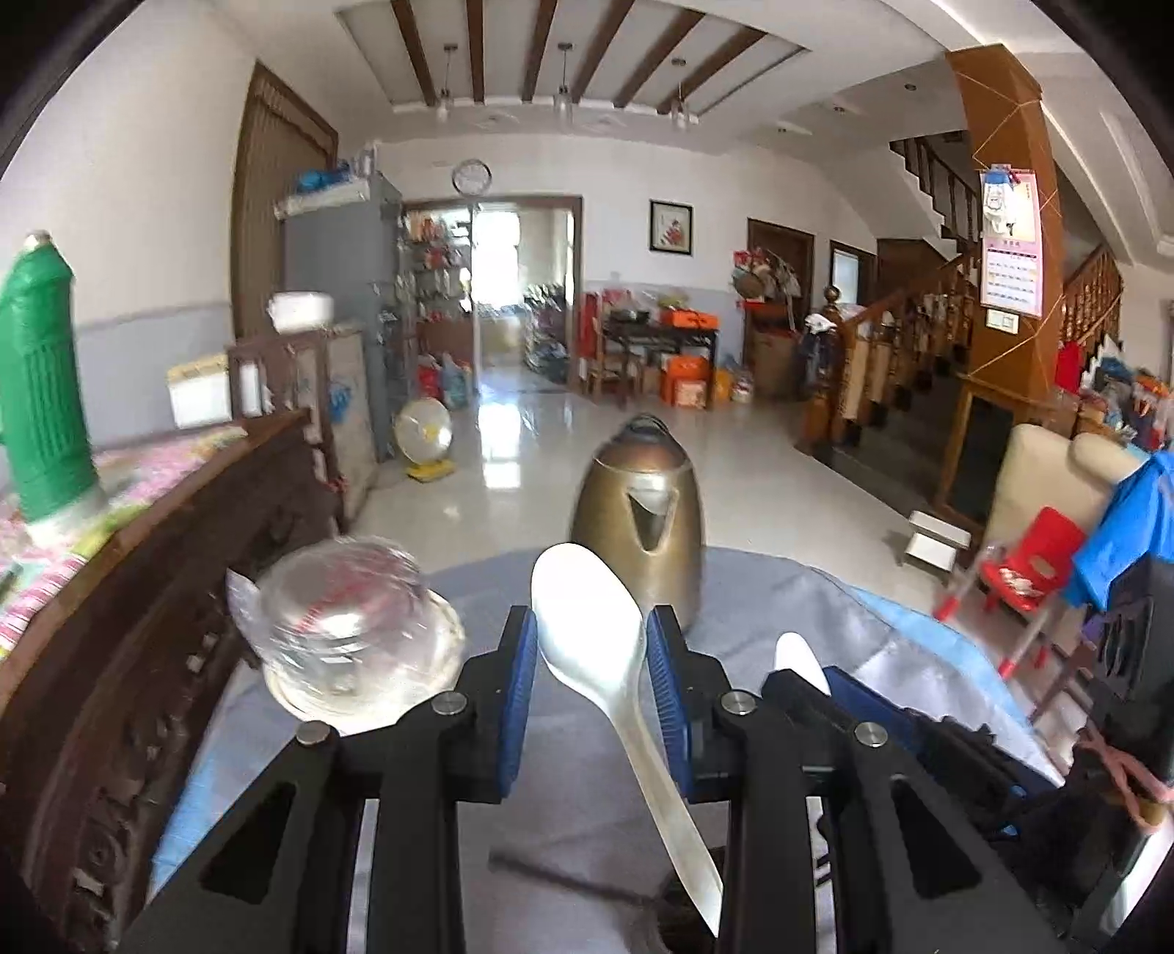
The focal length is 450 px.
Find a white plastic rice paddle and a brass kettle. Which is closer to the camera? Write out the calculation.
White plastic rice paddle: pixel (588, 621), depth ~ 12.0 cm
Brass kettle: pixel (637, 511), depth ~ 39.2 cm
Compare the depths: 12.0 < 39.2
Closer to the camera: white plastic rice paddle
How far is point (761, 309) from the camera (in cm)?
428.8
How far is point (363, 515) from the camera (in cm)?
197.0
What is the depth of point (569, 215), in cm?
368.0
